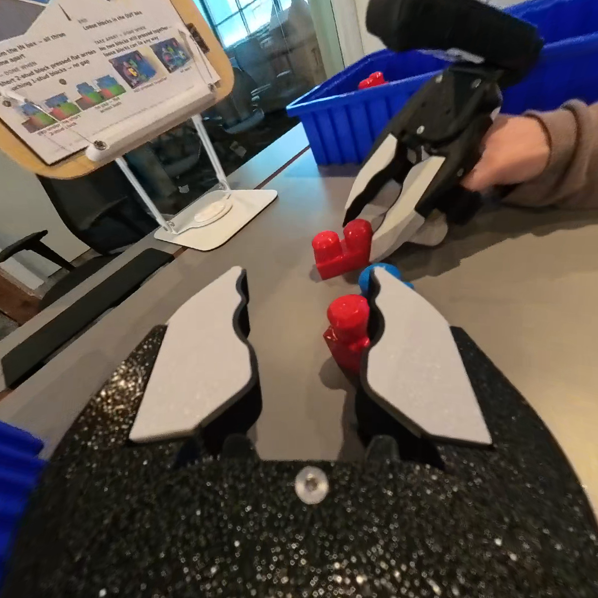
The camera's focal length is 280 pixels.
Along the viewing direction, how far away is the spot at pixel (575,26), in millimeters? Depth: 350 millimeters.
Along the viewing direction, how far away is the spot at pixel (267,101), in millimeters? Depth: 3464 millimeters.
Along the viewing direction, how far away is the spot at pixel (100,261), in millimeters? Depth: 1494 millimeters.
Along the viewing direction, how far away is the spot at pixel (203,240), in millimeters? Depth: 447 millimeters.
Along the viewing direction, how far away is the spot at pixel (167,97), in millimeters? Depth: 403 millimeters.
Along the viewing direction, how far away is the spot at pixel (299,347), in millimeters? Depth: 237 millimeters.
